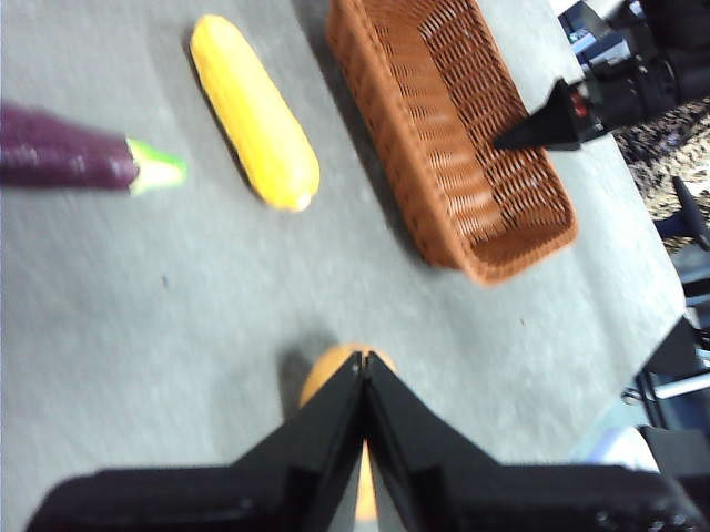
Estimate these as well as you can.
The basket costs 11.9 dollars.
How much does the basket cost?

The basket costs 11.9 dollars.

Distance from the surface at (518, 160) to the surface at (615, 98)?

about 107 mm

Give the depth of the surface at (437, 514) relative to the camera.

about 57 mm

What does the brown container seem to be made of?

Woven wicker or wicker-like plastic

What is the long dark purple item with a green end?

An eggplant

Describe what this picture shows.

A grey table holds an eggplant, a long yellow vegetable, a brown basket and a partly hidden orange item, with black robot grippers in view.

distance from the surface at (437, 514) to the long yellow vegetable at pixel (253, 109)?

about 302 mm

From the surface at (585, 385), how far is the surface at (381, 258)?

about 290 mm

